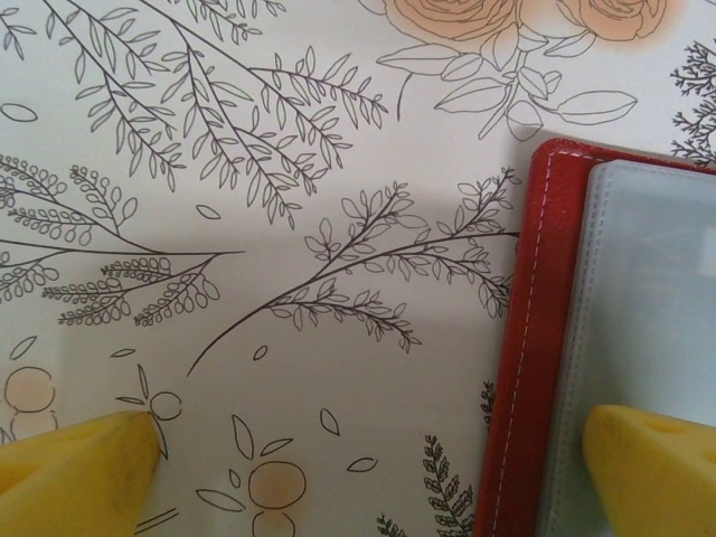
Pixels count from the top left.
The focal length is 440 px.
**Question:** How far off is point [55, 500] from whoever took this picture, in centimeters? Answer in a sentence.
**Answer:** From the lens, point [55, 500] is about 6.6 centimeters away.

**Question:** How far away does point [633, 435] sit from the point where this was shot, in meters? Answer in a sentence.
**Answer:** The estimated depth of point [633, 435] from the camera is 0.078 meters.

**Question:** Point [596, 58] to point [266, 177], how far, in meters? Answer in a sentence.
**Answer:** The vector from point [596, 58] to point [266, 177] has a length of 0.086 meters.

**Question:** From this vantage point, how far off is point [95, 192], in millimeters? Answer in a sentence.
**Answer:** Relative to the camera, point [95, 192] sits at a depth of 97 millimeters.

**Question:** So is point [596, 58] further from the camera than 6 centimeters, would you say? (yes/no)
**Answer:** yes

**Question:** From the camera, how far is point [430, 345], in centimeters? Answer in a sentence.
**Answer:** The camera sees point [430, 345] at a depth of 10.1 centimeters.

